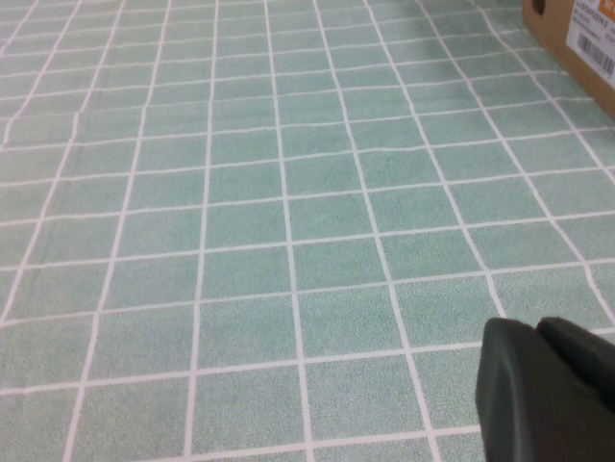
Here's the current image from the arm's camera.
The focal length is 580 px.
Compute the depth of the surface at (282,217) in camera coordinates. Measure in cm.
Looks like 32.7cm.
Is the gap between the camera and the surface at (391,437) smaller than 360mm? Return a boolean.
true
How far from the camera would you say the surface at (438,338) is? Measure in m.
0.259m.
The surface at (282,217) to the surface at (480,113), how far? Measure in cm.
Roughly 16.4cm in a straight line.
